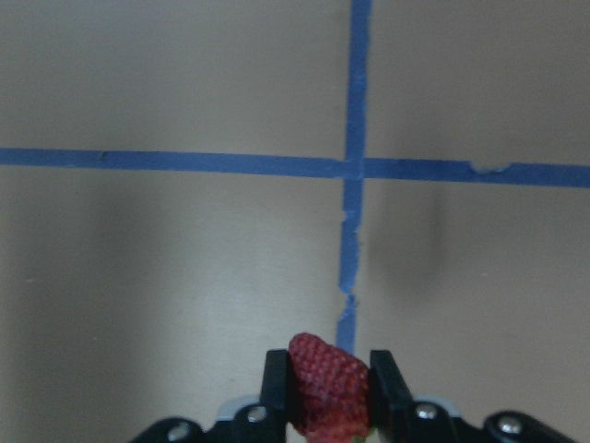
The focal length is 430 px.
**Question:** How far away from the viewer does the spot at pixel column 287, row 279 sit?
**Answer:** about 22.2 cm

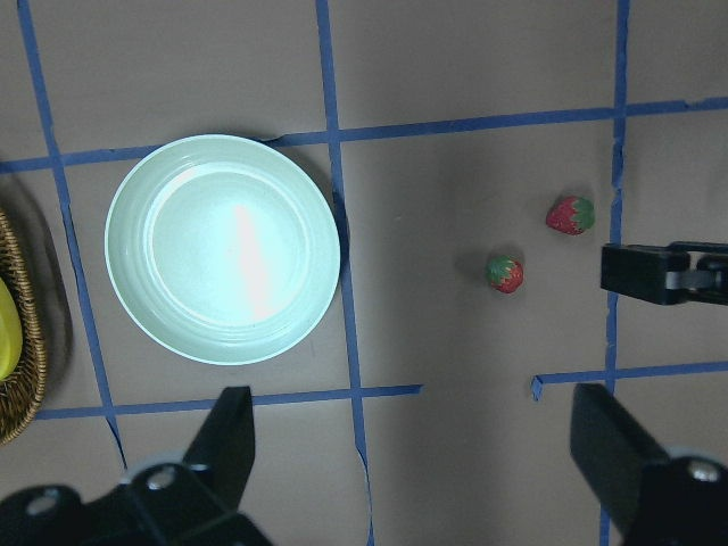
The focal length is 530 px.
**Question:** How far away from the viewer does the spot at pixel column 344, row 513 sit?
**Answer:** about 53.6 cm

